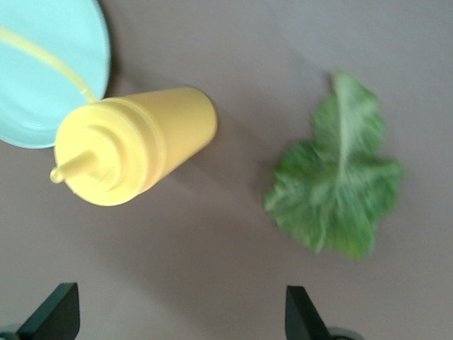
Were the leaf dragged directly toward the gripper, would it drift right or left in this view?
left
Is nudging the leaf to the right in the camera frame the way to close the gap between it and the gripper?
no
